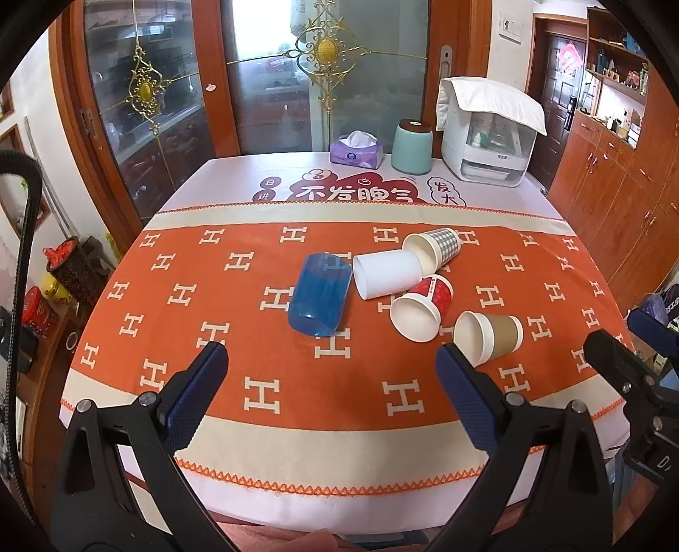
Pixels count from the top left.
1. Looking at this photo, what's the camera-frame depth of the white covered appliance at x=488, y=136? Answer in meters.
0.56
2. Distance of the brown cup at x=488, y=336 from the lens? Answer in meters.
0.27
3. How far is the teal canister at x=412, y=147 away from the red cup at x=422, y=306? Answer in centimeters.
49
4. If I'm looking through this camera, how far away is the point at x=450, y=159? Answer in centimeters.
67
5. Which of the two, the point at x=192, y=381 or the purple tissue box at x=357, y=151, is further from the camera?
purple tissue box at x=357, y=151
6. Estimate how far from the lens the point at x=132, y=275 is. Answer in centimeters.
43
